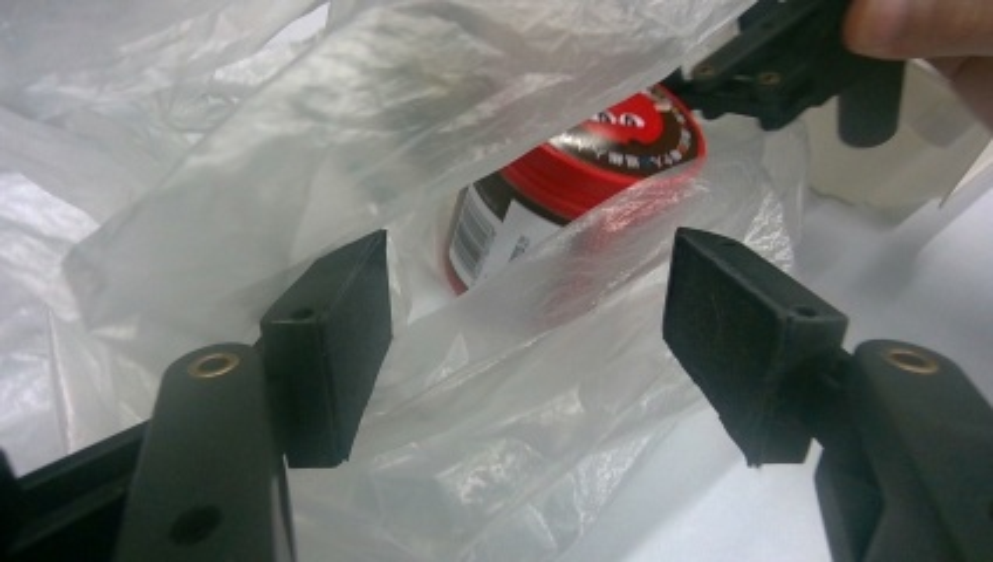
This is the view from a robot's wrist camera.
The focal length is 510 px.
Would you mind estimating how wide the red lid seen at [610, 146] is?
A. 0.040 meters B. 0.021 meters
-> B
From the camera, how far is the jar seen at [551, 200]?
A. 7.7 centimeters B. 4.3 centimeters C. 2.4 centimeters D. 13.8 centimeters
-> D
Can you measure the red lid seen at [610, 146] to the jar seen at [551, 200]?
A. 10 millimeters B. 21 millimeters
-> B
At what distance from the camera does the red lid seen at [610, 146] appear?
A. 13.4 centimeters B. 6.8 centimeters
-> A
